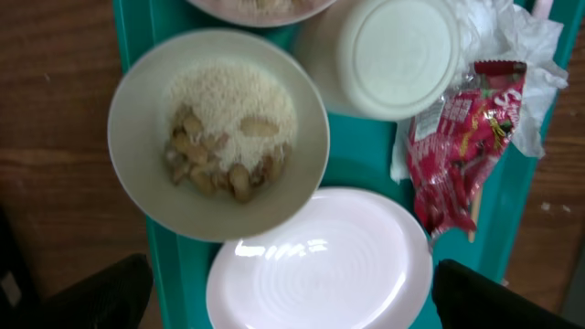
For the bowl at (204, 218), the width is 5 inches.
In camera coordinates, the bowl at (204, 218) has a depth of 7 inches.
